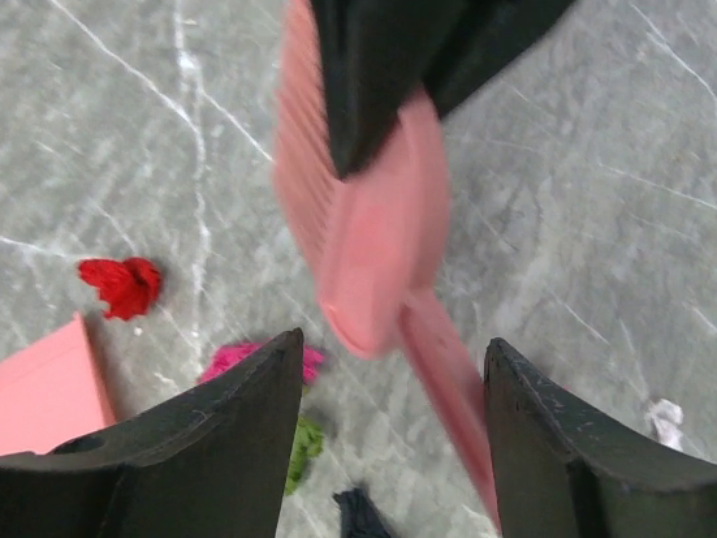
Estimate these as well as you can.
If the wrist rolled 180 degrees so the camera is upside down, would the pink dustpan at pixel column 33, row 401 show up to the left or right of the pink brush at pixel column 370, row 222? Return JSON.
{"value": "right"}

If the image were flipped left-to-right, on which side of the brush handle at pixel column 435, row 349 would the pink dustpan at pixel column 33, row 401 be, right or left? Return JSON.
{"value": "right"}

